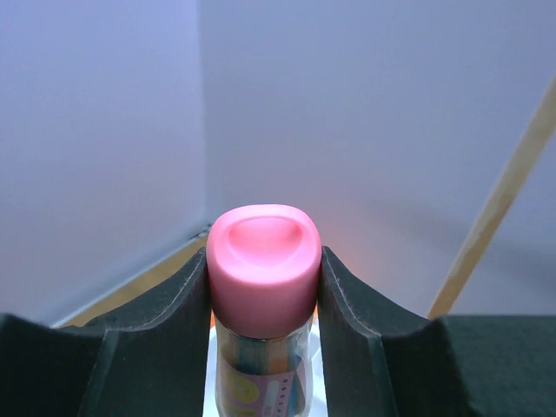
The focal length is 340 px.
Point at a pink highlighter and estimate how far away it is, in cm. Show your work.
Pixel: (263, 248)
Opposite edges: (214, 310), (314, 310)
Size in pixels = 314 - 214 = 100 px
Physical size: about 3.6 cm
Depth = focal length * physical size / size in pixels = 340 * 3.6 / 100 = 12.2 cm
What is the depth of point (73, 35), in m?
0.504
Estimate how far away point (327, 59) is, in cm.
57.6
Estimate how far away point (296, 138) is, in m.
0.677
